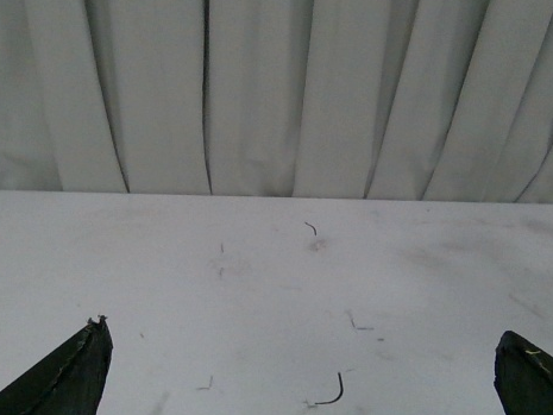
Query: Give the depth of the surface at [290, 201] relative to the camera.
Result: 695mm.
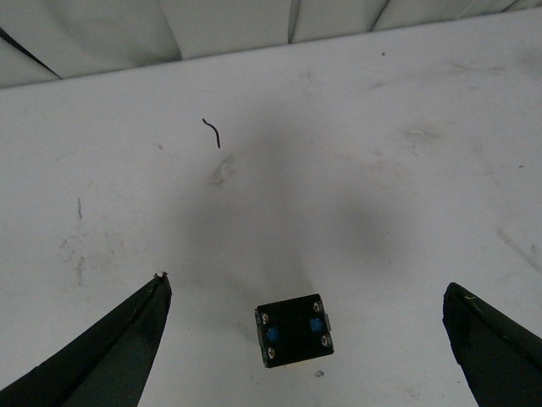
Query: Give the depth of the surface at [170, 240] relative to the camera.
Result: 261mm.
